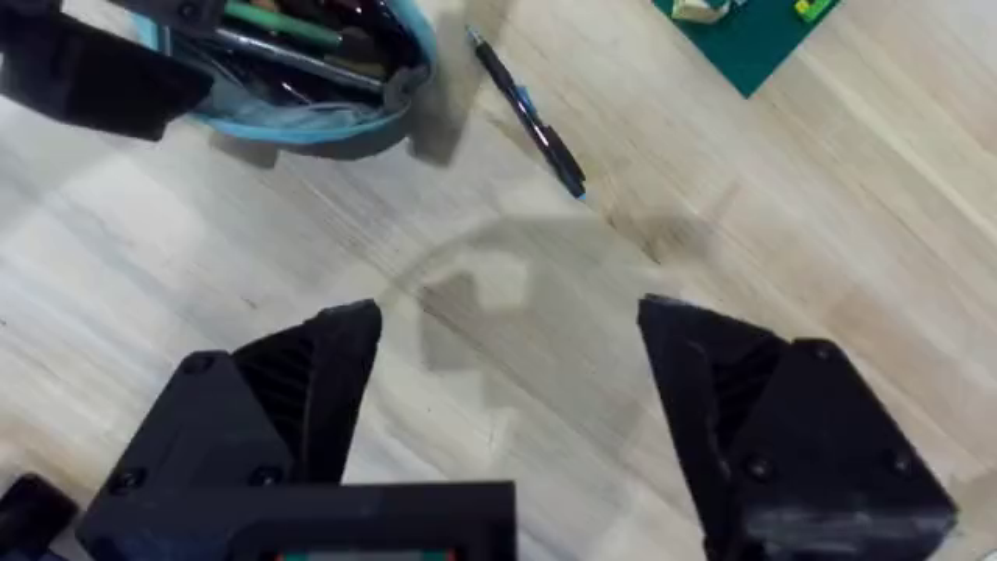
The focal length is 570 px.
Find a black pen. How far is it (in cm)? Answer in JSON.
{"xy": [558, 156], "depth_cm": 40.8}
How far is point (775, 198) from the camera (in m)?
0.428
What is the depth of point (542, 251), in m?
0.422
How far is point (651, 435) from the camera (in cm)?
44.0
